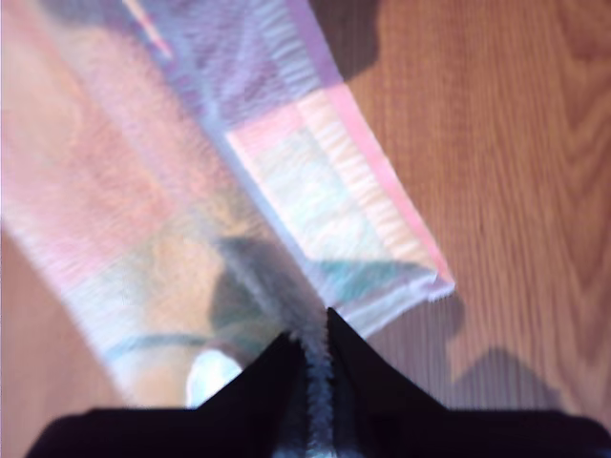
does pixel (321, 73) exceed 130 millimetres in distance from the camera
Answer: Yes
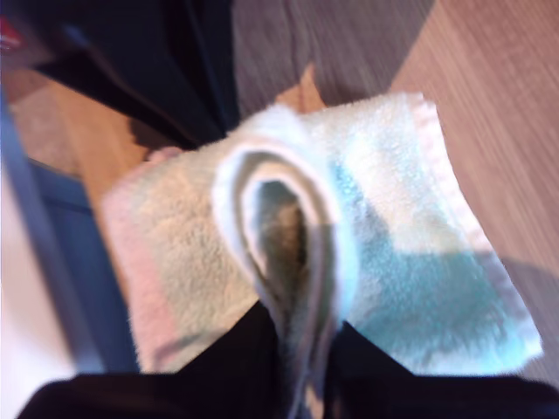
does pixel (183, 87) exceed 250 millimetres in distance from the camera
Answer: No
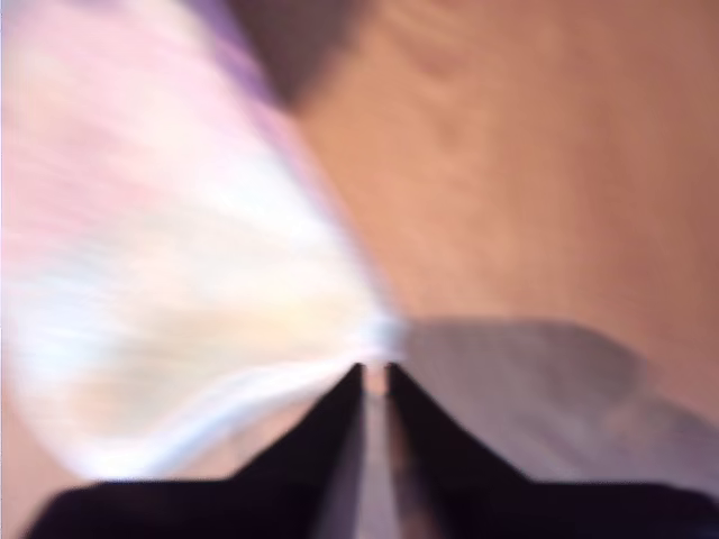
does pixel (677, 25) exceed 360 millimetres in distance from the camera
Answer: No
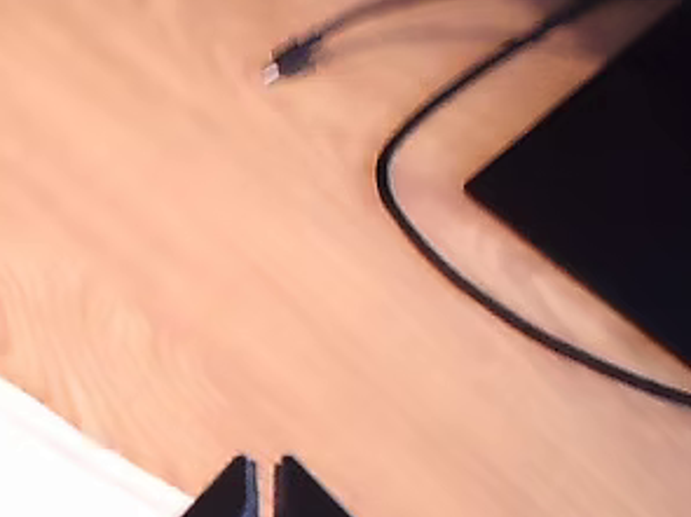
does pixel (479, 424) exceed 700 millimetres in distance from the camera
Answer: No
